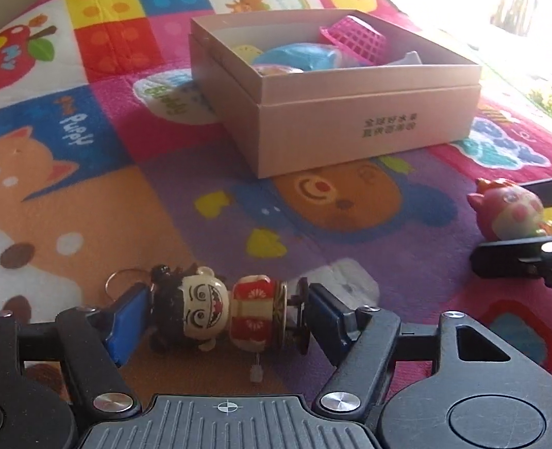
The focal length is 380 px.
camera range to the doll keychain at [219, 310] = 0.129 meters
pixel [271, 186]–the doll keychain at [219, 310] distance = 0.123 meters
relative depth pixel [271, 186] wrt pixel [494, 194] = 0.052 meters
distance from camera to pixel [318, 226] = 0.213 meters
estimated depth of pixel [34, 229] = 0.197 meters
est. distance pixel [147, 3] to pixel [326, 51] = 0.283 meters
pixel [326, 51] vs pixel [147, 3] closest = pixel [326, 51]
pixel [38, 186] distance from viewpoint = 0.227 meters
